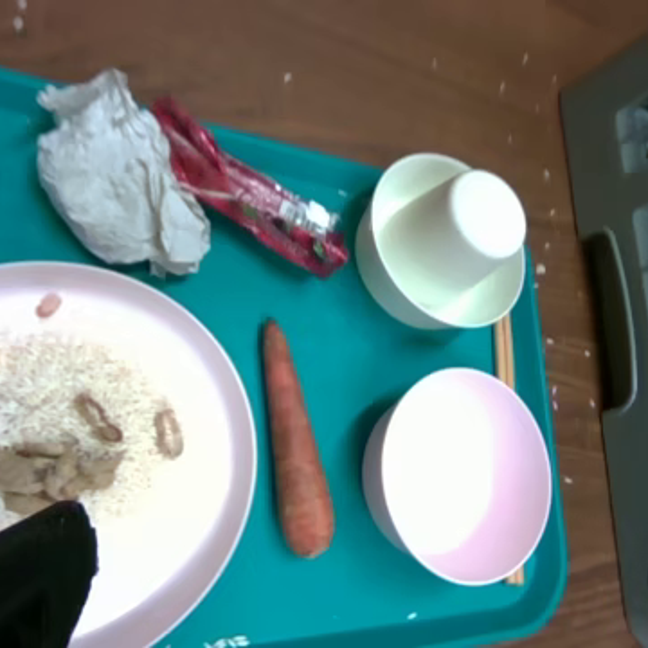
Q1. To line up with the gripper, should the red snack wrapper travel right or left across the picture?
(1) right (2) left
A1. (1) right

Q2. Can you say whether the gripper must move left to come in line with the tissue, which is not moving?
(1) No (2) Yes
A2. (2) Yes

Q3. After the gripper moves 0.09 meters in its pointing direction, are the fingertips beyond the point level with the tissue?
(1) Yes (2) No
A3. (2) No

